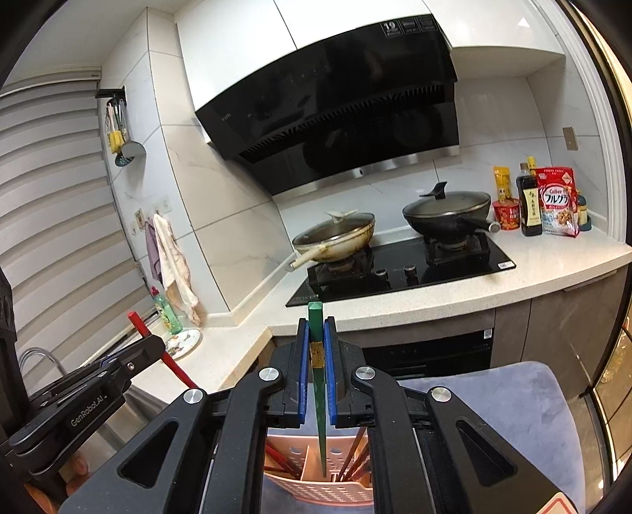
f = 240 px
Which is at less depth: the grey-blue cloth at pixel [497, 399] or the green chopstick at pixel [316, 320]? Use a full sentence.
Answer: Of the grey-blue cloth at pixel [497, 399] and the green chopstick at pixel [316, 320], nearest the camera position is the green chopstick.
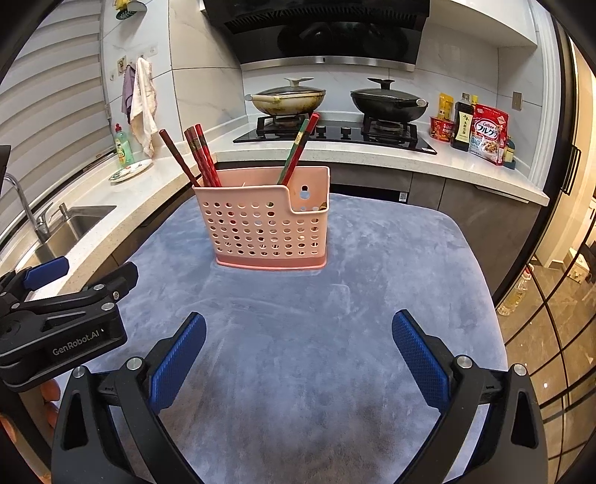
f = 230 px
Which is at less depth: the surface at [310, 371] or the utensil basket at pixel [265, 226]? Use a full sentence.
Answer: Of the surface at [310, 371] and the utensil basket at pixel [265, 226], nearest the camera position is the surface at [310, 371].
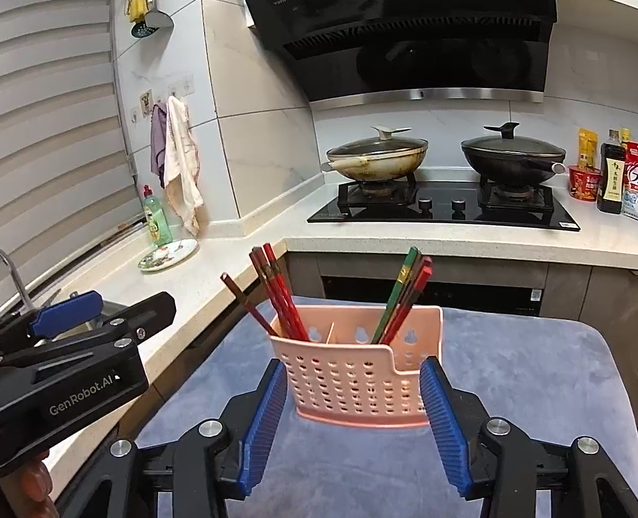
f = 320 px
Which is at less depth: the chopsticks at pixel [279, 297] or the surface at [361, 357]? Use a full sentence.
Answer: Of the chopsticks at pixel [279, 297] and the surface at [361, 357], nearest the camera position is the surface at [361, 357].
